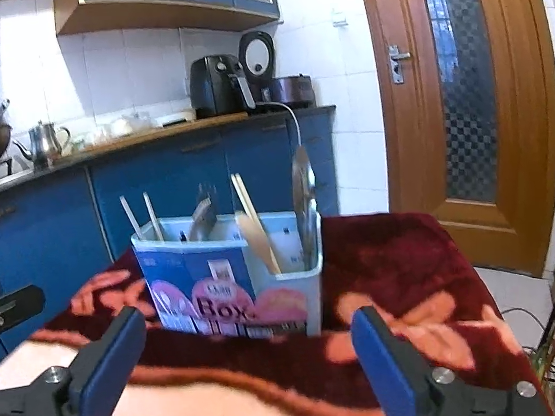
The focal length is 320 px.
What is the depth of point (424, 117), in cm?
122.4
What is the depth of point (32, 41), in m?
0.901
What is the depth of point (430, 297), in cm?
32.1
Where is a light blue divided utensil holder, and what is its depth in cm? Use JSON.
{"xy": [206, 288], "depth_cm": 30.1}
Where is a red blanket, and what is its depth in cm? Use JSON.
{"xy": [402, 264], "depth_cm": 39.1}
